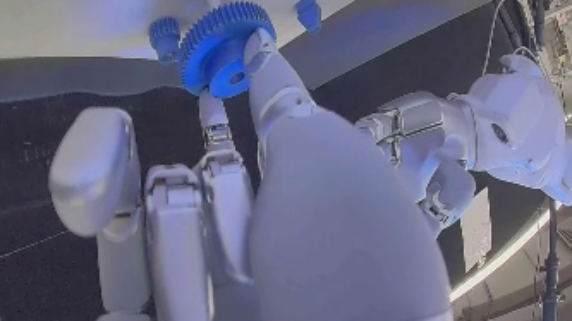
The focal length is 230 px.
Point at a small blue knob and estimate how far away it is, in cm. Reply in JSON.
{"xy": [165, 36], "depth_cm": 13.6}
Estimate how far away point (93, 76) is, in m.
0.150
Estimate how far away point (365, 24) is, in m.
0.318
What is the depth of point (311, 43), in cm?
31.5
